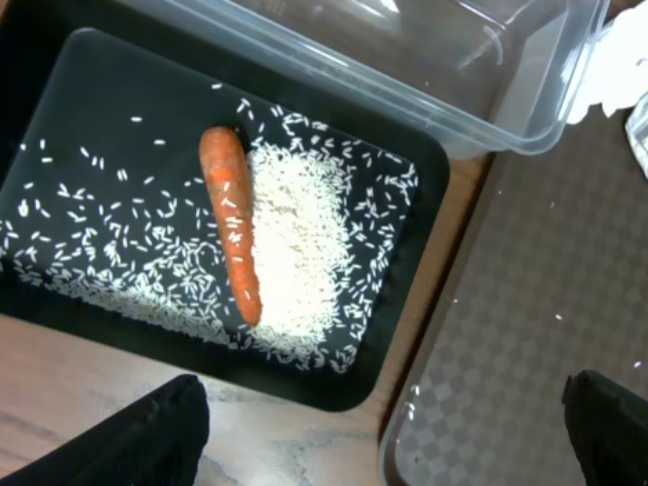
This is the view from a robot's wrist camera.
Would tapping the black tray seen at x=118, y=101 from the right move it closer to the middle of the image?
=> No
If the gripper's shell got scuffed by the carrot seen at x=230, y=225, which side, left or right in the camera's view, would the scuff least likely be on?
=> Right
